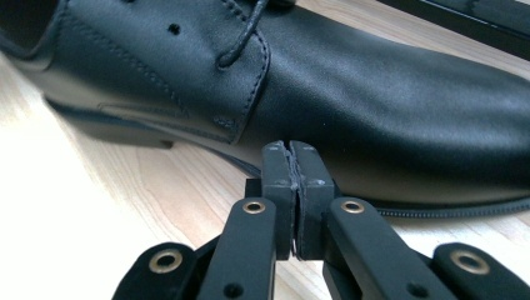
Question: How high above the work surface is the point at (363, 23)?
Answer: approximately 0.0 centimeters

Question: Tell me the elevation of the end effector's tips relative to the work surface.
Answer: approximately 4.0 centimeters

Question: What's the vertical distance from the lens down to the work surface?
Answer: approximately 14.3 centimeters

